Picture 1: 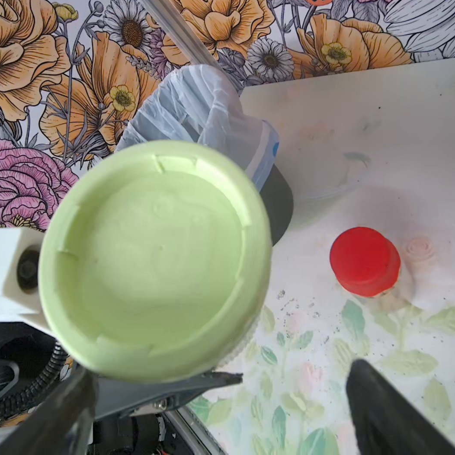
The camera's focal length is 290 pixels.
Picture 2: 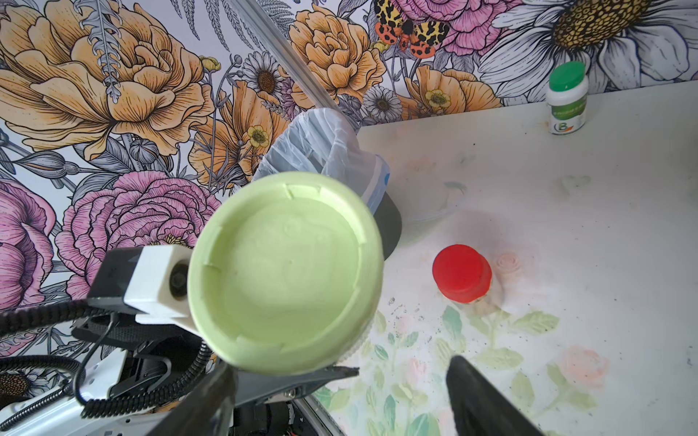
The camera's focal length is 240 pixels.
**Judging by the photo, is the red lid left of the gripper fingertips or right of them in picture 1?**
right

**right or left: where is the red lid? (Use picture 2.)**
right

